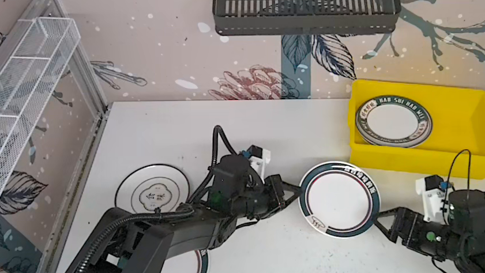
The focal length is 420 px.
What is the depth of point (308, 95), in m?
1.28
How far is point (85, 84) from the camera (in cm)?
120.5
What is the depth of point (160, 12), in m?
1.06
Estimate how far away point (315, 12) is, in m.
1.08
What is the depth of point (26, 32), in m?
0.89
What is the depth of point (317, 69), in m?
1.22
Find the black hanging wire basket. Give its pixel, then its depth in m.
(259, 5), 1.104 m
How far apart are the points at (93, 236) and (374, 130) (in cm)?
77.9
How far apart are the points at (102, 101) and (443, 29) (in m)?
1.00
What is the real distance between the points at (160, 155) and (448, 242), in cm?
74.7
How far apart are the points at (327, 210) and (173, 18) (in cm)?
62.7
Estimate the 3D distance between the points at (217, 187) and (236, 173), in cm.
4.4
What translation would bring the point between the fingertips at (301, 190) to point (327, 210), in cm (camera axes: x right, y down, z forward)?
5.8, 4.4, 0.0
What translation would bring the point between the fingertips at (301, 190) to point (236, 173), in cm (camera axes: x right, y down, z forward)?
-12.5, -5.0, -16.4
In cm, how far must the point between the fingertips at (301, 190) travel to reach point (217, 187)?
22.7
